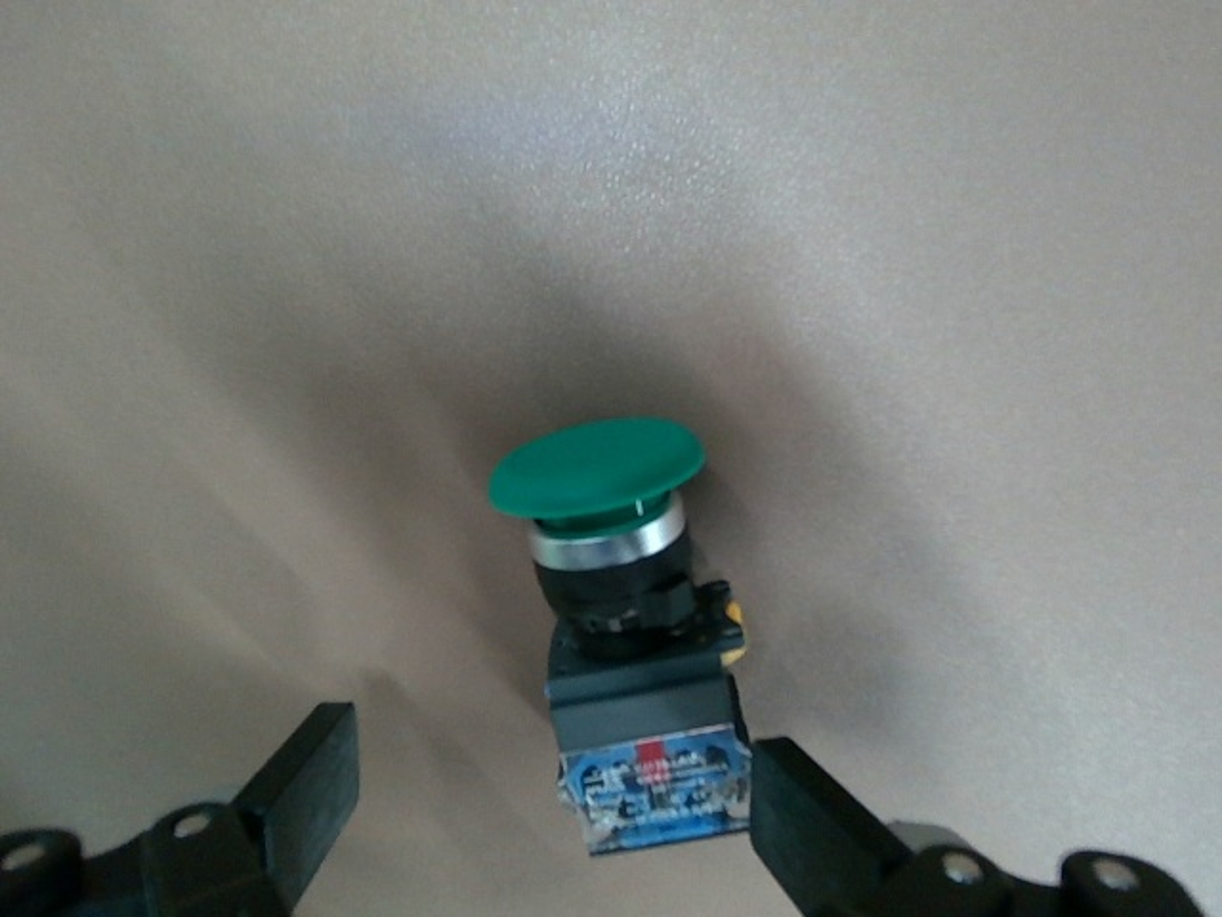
Along its longest axis, how long is the green-capped button @ column 600, row 476?
A: 0.9 centimetres
B: 3.9 centimetres
C: 1.9 centimetres
B: 3.9 centimetres
